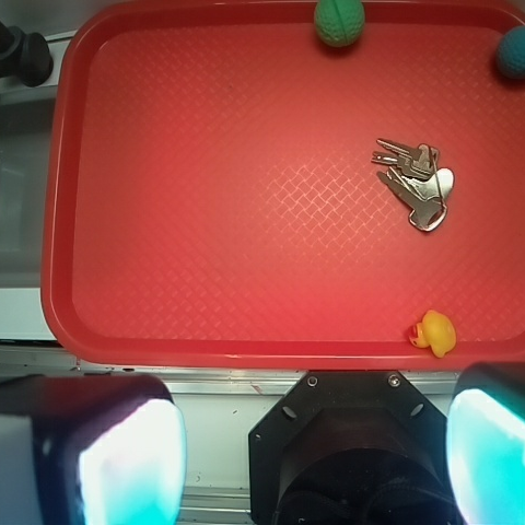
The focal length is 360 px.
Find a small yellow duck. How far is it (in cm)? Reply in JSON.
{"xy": [435, 331], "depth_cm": 24.8}
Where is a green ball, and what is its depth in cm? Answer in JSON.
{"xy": [339, 20], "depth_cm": 26.1}
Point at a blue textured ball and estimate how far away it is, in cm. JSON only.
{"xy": [523, 51], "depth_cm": 24.9}
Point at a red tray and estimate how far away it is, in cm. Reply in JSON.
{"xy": [63, 219], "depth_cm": 26.9}
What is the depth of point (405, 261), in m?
0.267
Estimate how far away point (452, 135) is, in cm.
27.2
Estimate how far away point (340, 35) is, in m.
0.266
